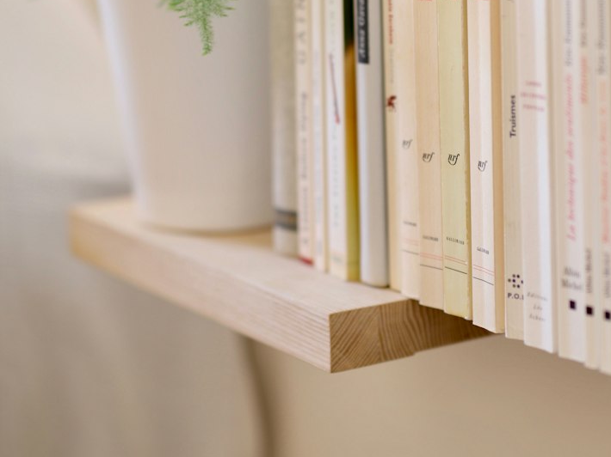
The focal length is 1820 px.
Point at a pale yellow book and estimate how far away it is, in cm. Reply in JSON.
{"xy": [503, 18], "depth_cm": 79.5}
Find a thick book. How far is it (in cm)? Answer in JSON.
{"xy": [453, 94], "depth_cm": 83.3}
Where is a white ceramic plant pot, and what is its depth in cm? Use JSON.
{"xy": [193, 104], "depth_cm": 101.3}
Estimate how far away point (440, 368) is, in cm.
108.3
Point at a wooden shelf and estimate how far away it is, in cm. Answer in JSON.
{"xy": [260, 291], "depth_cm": 92.6}
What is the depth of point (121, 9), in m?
1.011
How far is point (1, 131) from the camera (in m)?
1.137
